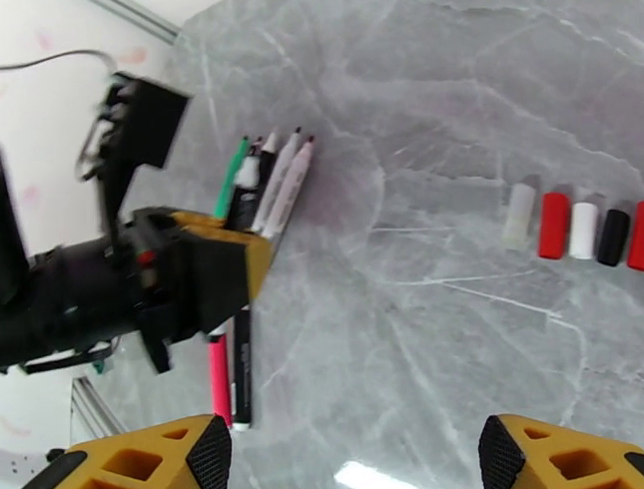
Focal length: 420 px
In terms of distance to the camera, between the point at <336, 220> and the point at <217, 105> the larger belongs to the point at <217, 105>.
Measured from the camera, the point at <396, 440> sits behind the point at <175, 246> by 2.3 inches.
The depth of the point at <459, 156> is 11.2 inches.
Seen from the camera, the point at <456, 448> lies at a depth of 9.4 inches.
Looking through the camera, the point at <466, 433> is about 9.4 inches away.
